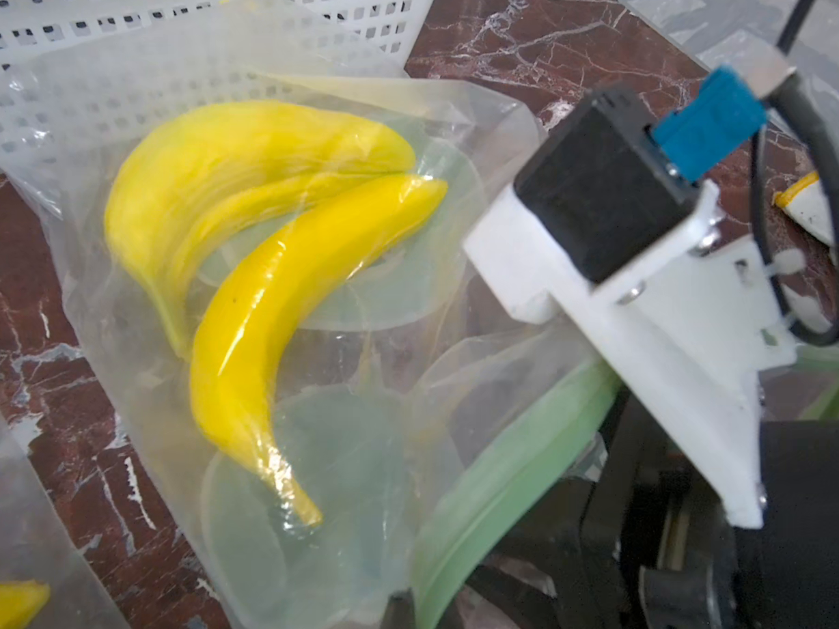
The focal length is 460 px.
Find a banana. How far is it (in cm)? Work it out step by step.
Pixel: (231, 147)
Edges: (130, 272), (330, 110)
Size in the image = √((330 - 130)² + (272 - 110)²) = 257 px
Physical size ≈ 11.1 cm
Depth = focal length · physical size / size in the image = 460 · 11.1 / 257 = 19.9 cm
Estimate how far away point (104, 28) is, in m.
0.201
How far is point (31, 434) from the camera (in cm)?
19.5
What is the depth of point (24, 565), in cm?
16.4
